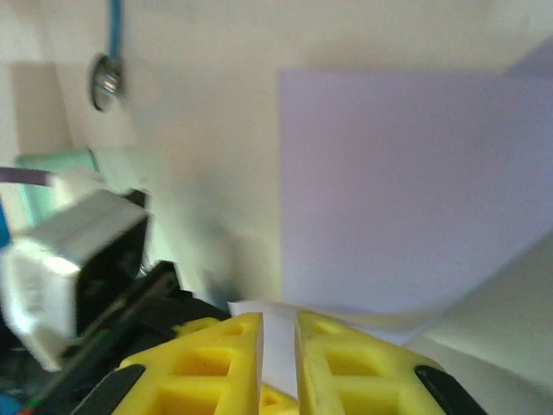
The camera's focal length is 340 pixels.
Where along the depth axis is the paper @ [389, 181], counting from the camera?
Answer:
It's roughly 0.095 m from the lens.
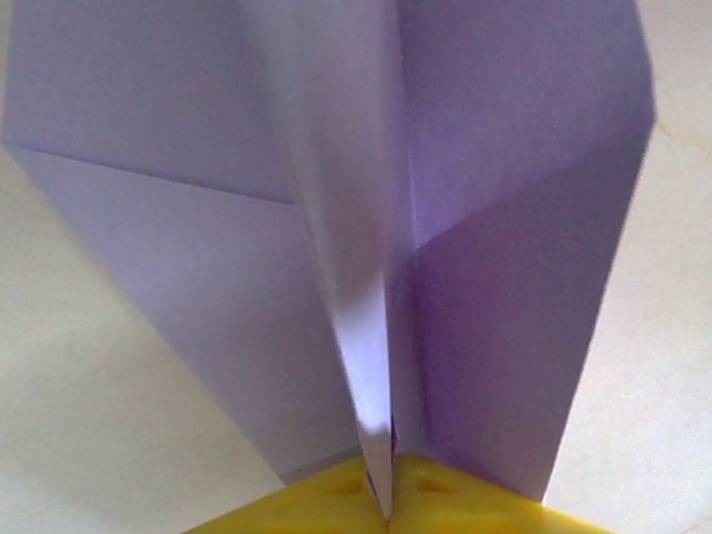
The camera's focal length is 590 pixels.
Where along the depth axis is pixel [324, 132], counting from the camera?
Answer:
It's roughly 0.090 m from the lens.
